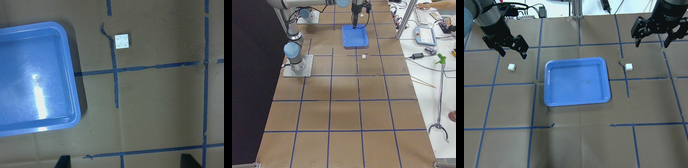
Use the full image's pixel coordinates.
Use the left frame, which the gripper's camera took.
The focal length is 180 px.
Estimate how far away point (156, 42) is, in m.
0.455
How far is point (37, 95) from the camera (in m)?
0.480
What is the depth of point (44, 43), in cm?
45.2
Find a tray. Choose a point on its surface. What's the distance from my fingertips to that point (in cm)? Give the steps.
Where the fingertips would meet: at (124, 159), depth ~ 16.0 cm
Tray: at (72, 78), depth ~ 43.9 cm
Ahead = object depth - fingertip depth = 43.9 - 16.0 = 27.9 cm
Right of the fingertips ~ -10.9 cm
Down from the fingertips ~ -9.4 cm
Distance = sqrt(ahead**2 + right**2 + down**2) = sqrt(27.9**2 + (-10.9)**2 + (-9.4)**2) = 31.4 cm
